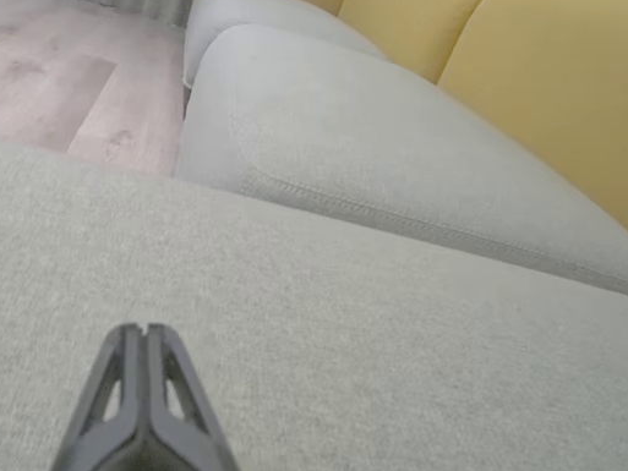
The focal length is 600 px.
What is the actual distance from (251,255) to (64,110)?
4.773 feet

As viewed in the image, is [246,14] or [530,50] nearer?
[530,50]

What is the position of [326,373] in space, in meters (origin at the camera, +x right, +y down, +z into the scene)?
(0.005, 0.059, 0.261)

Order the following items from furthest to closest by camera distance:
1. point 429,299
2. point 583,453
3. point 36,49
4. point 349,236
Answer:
point 36,49 → point 349,236 → point 429,299 → point 583,453

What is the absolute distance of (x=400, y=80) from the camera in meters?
1.330

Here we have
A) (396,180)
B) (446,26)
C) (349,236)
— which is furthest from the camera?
(446,26)

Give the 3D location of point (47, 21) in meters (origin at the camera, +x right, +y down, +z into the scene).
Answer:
(-1.158, -0.967, 2.532)

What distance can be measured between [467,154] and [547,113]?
492mm

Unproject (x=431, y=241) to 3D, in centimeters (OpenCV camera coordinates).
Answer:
(11.6, 0.8, 67.9)

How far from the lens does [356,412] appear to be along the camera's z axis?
24.5 centimetres

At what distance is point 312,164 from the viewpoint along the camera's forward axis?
669 mm

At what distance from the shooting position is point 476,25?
1656 mm

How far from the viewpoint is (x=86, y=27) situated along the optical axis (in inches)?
104.42

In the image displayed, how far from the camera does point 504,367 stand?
32.3cm

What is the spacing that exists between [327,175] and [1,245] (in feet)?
1.448

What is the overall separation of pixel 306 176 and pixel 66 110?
119.4cm

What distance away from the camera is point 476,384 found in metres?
0.298

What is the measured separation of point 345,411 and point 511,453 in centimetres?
6.9

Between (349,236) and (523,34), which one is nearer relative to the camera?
(349,236)

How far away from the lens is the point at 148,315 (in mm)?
248

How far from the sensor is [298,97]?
0.871 metres

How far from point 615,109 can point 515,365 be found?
88.9cm

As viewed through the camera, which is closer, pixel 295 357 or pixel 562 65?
pixel 295 357
